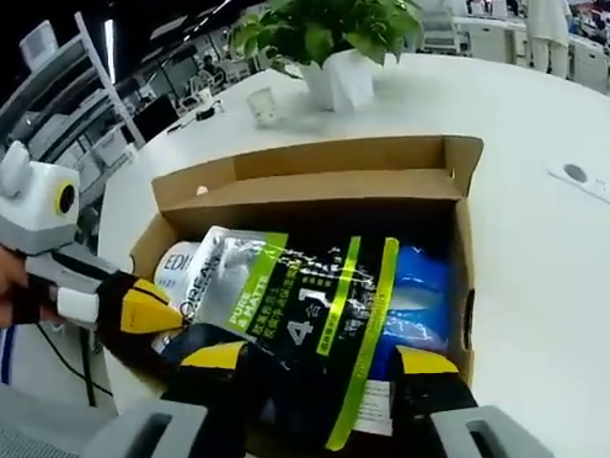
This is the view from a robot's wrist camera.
| closer to viewer the spot at pixel (282, 207) vs the spot at pixel (278, 304) | The spot at pixel (278, 304) |
| the spot at pixel (191, 120) farther than the spot at pixel (386, 344) by | 95 cm |
| the spot at pixel (357, 361) distance from viewpoint | 12 cm |
| front-most of the spot at pixel (357, 425), the spot at pixel (258, 38) | The spot at pixel (357, 425) |
| range the spot at pixel (258, 38) to the spot at pixel (282, 207) | 42 cm |
| distance between the spot at pixel (386, 344) and the spot at pixel (278, 304) | 7 cm |
| Distance (the spot at pixel (357, 425), the spot at pixel (357, 361)) | 3 cm |
